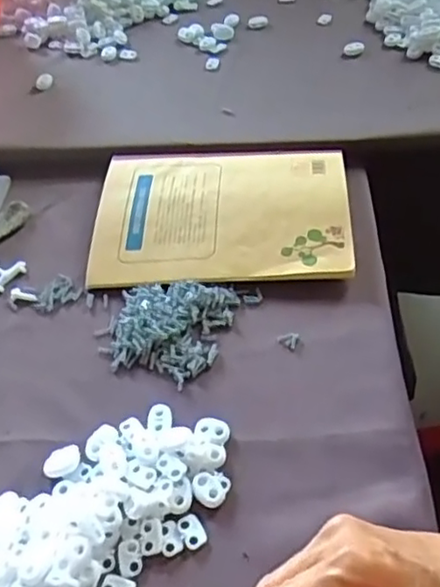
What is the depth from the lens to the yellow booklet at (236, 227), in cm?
53.2
